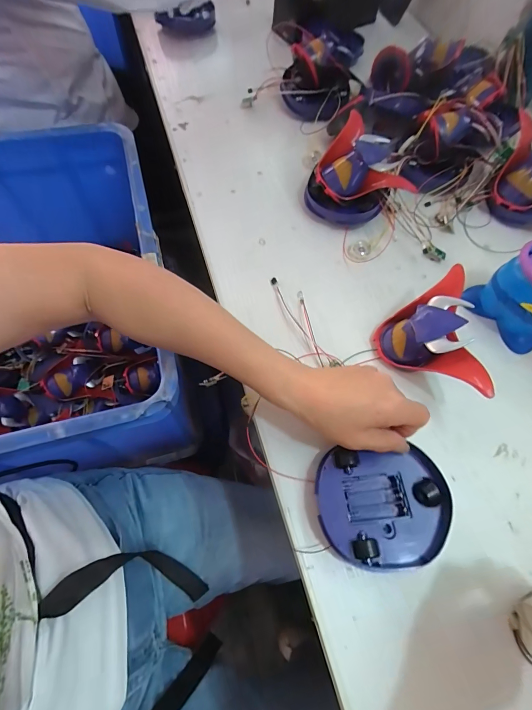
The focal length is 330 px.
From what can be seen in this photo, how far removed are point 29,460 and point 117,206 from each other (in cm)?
44.2

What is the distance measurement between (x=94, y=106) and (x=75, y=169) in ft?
0.813

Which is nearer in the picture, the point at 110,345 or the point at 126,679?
the point at 126,679

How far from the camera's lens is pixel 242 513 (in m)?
0.468

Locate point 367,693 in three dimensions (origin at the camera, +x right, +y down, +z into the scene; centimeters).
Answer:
(7.7, 25.6, 25.2)

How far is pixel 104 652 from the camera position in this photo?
10.90 inches

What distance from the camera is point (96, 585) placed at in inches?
11.10

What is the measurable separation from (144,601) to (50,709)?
0.104 meters

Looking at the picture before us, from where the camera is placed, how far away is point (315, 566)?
284 millimetres

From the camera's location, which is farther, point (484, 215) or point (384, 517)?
point (484, 215)

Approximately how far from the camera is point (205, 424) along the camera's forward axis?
2.282 ft

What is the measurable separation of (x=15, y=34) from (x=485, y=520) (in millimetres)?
914

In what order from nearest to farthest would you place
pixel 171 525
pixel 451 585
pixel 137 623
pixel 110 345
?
pixel 451 585
pixel 137 623
pixel 171 525
pixel 110 345

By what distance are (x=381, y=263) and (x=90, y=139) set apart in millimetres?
468

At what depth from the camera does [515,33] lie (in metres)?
0.486

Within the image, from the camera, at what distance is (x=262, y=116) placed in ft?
1.704

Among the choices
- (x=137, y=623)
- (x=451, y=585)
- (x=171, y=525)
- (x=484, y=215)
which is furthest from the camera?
(x=484, y=215)

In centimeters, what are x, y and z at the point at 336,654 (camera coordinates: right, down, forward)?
(5.6, 23.5, 26.1)

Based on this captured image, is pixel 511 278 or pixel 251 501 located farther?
pixel 251 501

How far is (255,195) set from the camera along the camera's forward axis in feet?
1.551

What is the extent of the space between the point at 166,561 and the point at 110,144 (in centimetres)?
58.9

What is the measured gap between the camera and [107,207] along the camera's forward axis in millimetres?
597

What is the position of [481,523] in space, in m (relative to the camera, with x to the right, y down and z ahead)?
(0.196, 0.153, 0.303)
